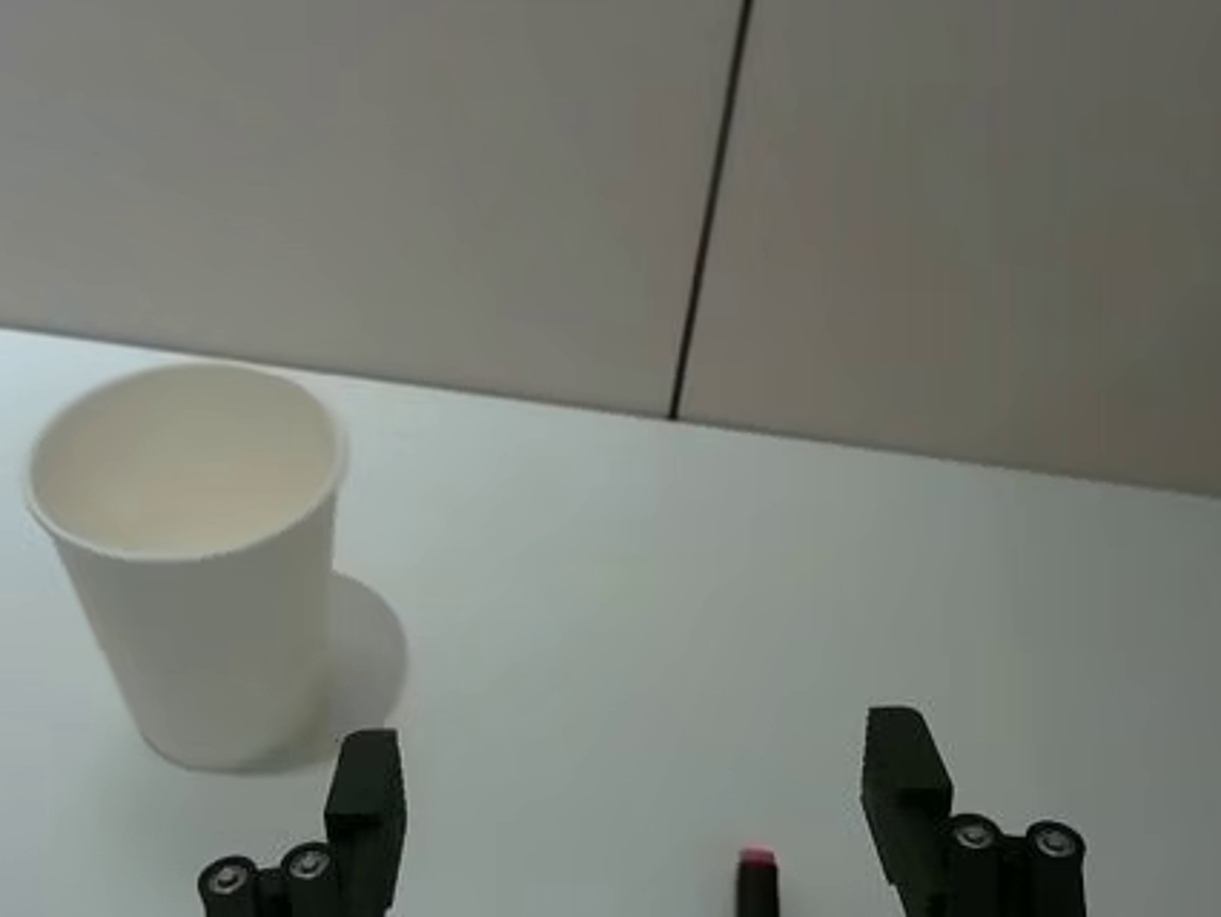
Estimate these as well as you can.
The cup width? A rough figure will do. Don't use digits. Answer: eight centimetres
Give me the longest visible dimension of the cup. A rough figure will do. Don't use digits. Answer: thirteen centimetres
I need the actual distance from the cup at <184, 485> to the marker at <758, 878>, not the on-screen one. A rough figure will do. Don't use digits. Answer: twenty-two centimetres
